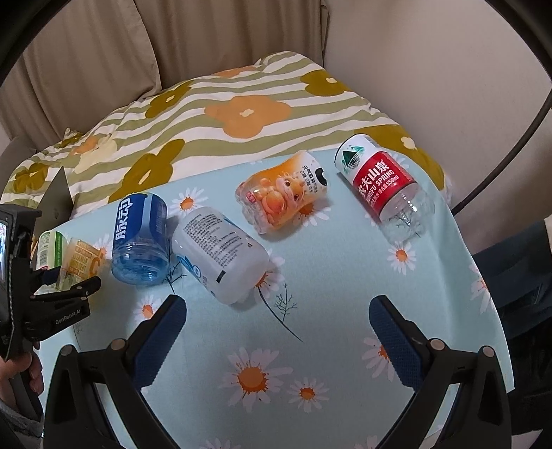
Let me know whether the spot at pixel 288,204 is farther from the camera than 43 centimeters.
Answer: No
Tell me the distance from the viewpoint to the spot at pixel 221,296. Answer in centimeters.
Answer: Estimated at 16.4 centimeters.
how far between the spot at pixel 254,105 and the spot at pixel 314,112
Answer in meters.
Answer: About 0.222 meters apart.
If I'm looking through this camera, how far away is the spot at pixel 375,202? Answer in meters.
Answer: Close to 0.211 meters.
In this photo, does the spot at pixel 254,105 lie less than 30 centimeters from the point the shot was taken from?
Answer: No
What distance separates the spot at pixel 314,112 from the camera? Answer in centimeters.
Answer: Somewhere near 65.2 centimeters.
